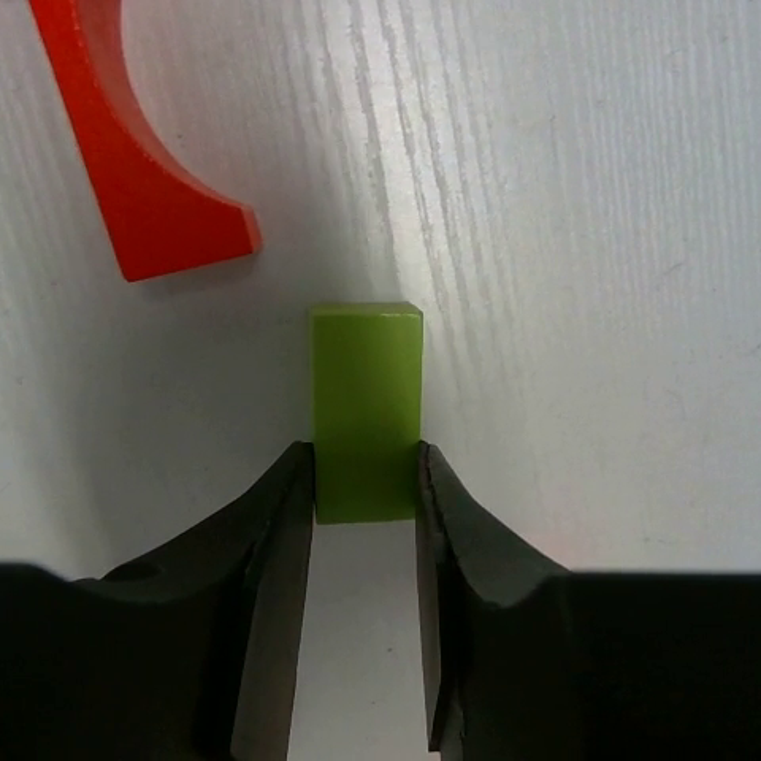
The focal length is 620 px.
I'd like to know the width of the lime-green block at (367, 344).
2.4 centimetres wide.
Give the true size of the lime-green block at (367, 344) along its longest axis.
around 5.0 centimetres
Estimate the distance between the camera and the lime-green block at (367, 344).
I'd say 13.5 centimetres.
